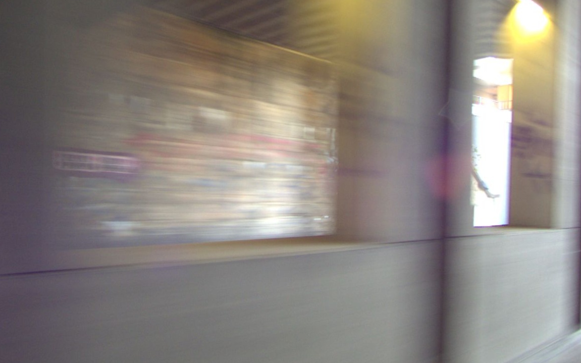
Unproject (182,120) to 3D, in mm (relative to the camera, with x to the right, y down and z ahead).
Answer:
(-2090, -1127, 9586)

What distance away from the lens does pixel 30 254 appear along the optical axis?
24.3 ft

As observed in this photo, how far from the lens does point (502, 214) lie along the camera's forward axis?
5639 mm

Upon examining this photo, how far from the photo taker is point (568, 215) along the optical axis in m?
6.37

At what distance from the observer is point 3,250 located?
710 centimetres

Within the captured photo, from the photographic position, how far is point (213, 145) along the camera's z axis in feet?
33.1

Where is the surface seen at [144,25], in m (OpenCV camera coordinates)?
(-0.51, -0.53, 1.73)

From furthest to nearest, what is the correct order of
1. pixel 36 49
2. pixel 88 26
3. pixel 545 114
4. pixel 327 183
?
pixel 545 114 > pixel 327 183 > pixel 88 26 > pixel 36 49

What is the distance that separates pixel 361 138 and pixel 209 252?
7.30 metres

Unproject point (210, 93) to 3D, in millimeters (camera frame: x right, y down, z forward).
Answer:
(-1619, -1706, 10065)

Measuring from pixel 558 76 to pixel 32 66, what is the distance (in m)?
5.26

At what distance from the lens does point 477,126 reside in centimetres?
389

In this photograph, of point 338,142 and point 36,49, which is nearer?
point 36,49

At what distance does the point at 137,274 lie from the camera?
299 inches

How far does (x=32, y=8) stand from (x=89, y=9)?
7.1 inches

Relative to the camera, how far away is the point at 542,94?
18.1 feet

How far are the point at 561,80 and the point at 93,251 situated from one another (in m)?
6.95

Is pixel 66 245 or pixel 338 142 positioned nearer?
pixel 338 142

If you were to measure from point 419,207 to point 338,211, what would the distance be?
541 mm

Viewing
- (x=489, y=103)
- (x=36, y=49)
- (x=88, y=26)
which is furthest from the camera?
(x=489, y=103)

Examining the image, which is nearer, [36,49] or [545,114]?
[36,49]

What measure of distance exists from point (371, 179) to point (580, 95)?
4.43 m

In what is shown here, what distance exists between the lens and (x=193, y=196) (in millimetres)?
9749
